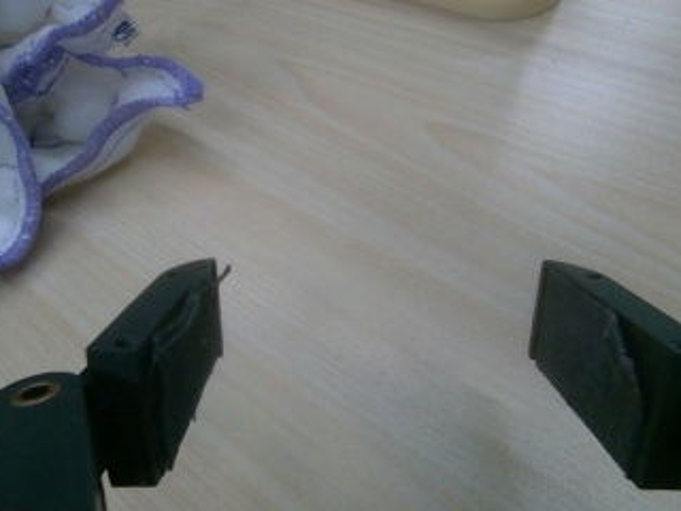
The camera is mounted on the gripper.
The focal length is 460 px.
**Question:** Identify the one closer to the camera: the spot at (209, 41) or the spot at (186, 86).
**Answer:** The spot at (186, 86).

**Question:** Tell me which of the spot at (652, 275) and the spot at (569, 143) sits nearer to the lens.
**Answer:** The spot at (652, 275), by the look of it.

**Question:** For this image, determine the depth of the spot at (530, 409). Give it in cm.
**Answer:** Its depth is about 12.9 cm.

